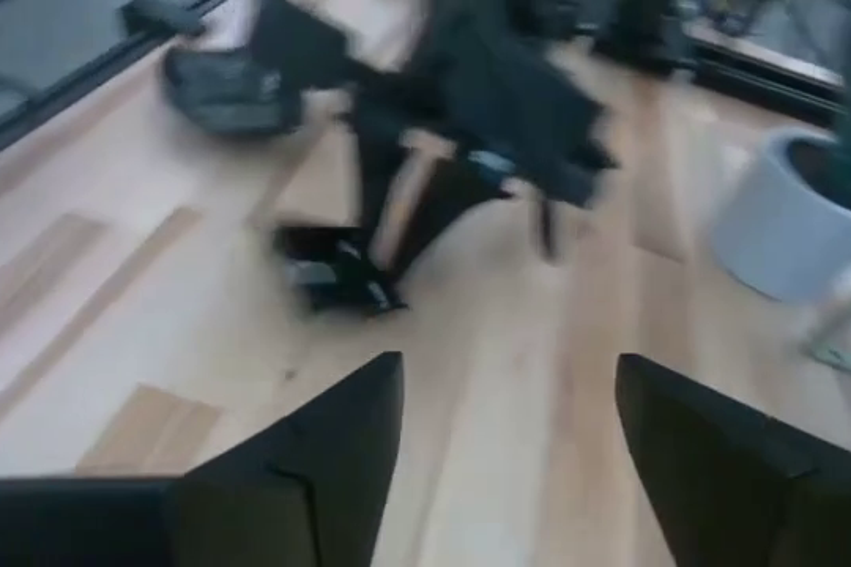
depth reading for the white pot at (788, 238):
316 millimeters
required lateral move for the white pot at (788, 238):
right
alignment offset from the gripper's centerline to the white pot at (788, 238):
right 191 millimeters; down 26 millimeters
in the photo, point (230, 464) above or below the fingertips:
below
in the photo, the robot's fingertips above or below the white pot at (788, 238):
below
